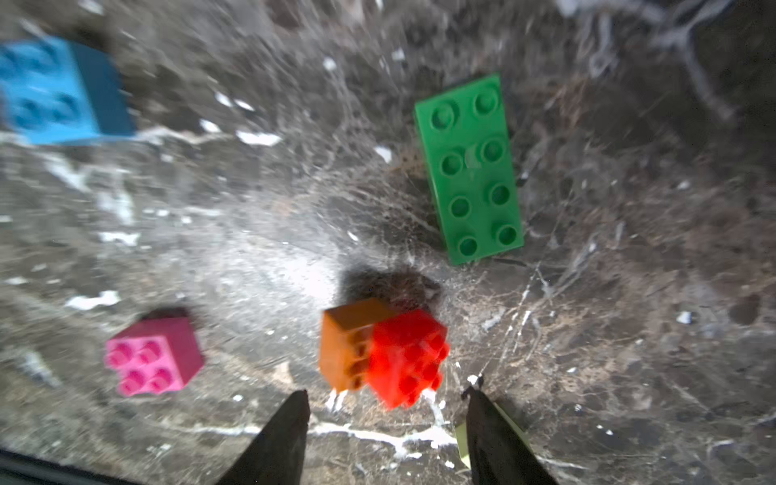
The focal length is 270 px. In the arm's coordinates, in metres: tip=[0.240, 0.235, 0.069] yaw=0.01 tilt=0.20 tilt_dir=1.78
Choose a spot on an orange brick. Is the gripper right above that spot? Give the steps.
Orange brick: pixel (348, 322)
Spot straight below the gripper: (387, 370)
Gap right in the picture ≈ -0.018 m
Gap up in the picture ≈ 0.012 m
Picture right, in the arm's axes = (cos(yaw), sin(yaw)) = (cos(0.01), sin(0.01)) = (1.000, 0.010)
Picture up, in the arm's axes = (-sin(yaw), cos(yaw)) = (-0.010, 1.000)
Move = gap right × picture right + gap up × picture up = -0.018 × (1.000, 0.010) + 0.012 × (-0.010, 1.000) = (-0.018, 0.012) m
Goal = tip + move = (0.240, 0.235) + (-0.018, 0.012) = (0.222, 0.247) m
Distance to move = √((-0.018)² + 0.012²) = 0.022 m
Lined up (within 0.02 m)? 0.022 ≥ 0.02, so no
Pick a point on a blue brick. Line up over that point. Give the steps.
Blue brick: pixel (66, 106)
Spot straight below the gripper: (387, 370)
Gap right in the picture ≈ -0.128 m
Gap up in the picture ≈ 0.095 m
Picture right, in the arm's axes = (cos(yaw), sin(yaw)) = (cos(0.01), sin(0.01)) = (1.000, 0.010)
Picture up, in the arm's axes = (-sin(yaw), cos(yaw)) = (-0.010, 1.000)
Move = gap right × picture right + gap up × picture up = -0.128 × (1.000, 0.010) + 0.095 × (-0.010, 1.000) = (-0.129, 0.094) m
Goal = tip + move = (0.240, 0.235) + (-0.129, 0.094) = (0.111, 0.329) m
Distance to move = √((-0.129)² + 0.094²) = 0.160 m
Lined up before the move (within 0.02 m)? 0.160 ≥ 0.02, so no
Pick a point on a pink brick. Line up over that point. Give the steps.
Pink brick: pixel (154, 357)
Spot straight below the gripper: (387, 370)
Gap right in the picture ≈ -0.120 m
Gap up in the picture ≈ -0.014 m (measured in the arm's xy plane; from this camera angle, the point appears above the landing spot)
Picture right, in the arm's axes = (cos(yaw), sin(yaw)) = (cos(0.01), sin(0.01)) = (1.000, 0.010)
Picture up, in the arm's axes = (-sin(yaw), cos(yaw)) = (-0.010, 1.000)
Move = gap right × picture right + gap up × picture up = -0.120 × (1.000, 0.010) + (-0.014) × (-0.010, 1.000) = (-0.120, -0.015) m
Goal = tip + move = (0.240, 0.235) + (-0.120, -0.015) = (0.120, 0.220) m
Distance to move = √((-0.120)² + (-0.015)²) = 0.121 m
Lined up before the move (within 0.02 m)? 0.121 ≥ 0.02, so no
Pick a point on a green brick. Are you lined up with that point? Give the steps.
Green brick: pixel (462, 122)
Spot straight below the gripper: (387, 370)
Gap right in the picture ≈ 0.027 m
Gap up in the picture ≈ 0.091 m
Picture right, in the arm's axes = (cos(yaw), sin(yaw)) = (cos(0.01), sin(0.01)) = (1.000, 0.010)
Picture up, in the arm's axes = (-sin(yaw), cos(yaw)) = (-0.010, 1.000)
Move = gap right × picture right + gap up × picture up = 0.027 × (1.000, 0.010) + 0.091 × (-0.010, 1.000) = (0.026, 0.091) m
Goal = tip + move = (0.240, 0.235) + (0.026, 0.091) = (0.266, 0.326) m
Distance to move = √(0.026² + 0.091²) = 0.095 m
Lined up (within 0.02 m)? 0.095 ≥ 0.02, so no
